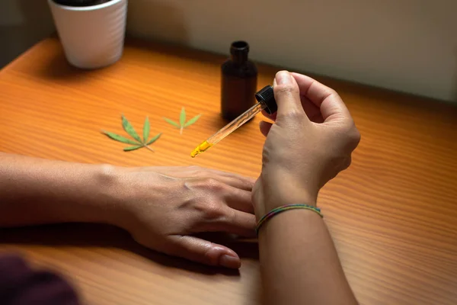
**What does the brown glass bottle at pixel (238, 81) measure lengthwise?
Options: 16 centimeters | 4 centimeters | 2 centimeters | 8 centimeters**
8 centimeters

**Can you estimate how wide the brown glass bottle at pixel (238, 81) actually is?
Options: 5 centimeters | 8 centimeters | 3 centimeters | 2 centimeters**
3 centimeters

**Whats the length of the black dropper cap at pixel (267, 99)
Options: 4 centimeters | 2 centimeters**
2 centimeters

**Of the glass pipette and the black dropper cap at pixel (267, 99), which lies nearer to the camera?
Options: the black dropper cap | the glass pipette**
the black dropper cap

